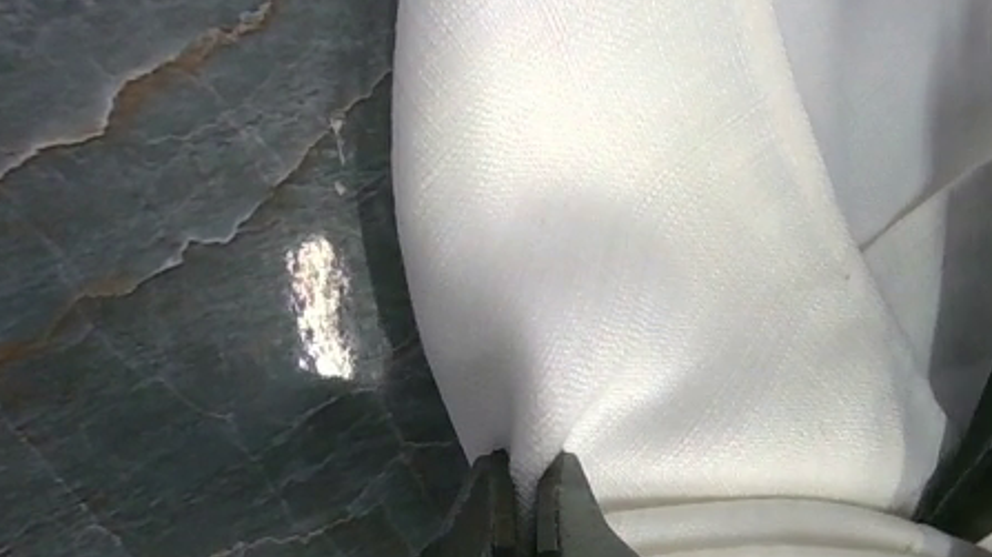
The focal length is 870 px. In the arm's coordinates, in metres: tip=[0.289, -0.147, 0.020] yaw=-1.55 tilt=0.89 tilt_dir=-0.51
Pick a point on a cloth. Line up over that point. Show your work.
Cloth: at (717, 76)
Where the gripper would land: (491, 459)
Error right in the image ≈ 0.042 m
Error up in the image ≈ 0.070 m
Image right, in the arm's axes = (cos(yaw), sin(yaw)) = (cos(-1.55), sin(-1.55)) = (0.021, -1.000)
Image up, in the arm's axes = (-sin(yaw), cos(yaw)) = (1.000, 0.021)
Move = error right × image right + error up × image up = 0.042 × (0.021, -1.000) + 0.070 × (1.000, 0.021) = (0.071, -0.041) m
Target = tip + move = (0.289, -0.147) + (0.071, -0.041) = (0.360, -0.188) m
Distance to move = √(0.071² + (-0.041)²) = 0.082 m
Lined up already (within 0.02 m)? 0.082 ≥ 0.02, so no
